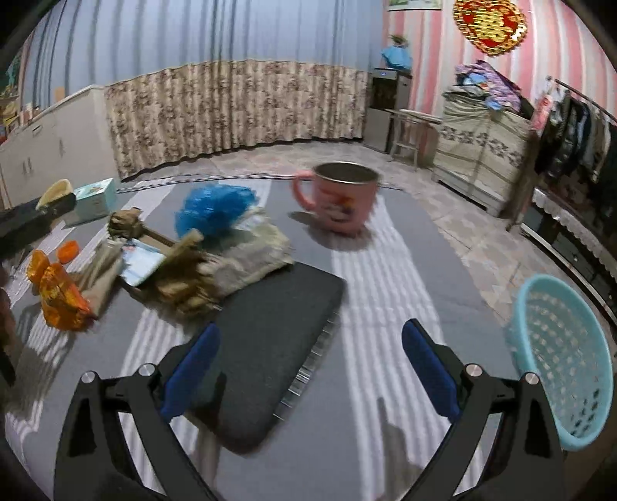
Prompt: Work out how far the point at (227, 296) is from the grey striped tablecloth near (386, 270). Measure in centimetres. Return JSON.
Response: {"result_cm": 15.2}

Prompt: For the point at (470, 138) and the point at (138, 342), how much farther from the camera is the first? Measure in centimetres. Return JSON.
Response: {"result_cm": 126.4}

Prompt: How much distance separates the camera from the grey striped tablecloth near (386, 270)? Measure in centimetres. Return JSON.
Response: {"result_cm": 23.0}

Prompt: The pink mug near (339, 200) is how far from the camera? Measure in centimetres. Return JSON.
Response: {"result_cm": 23.8}

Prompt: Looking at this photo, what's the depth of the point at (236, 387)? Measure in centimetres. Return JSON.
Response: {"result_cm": 11.9}

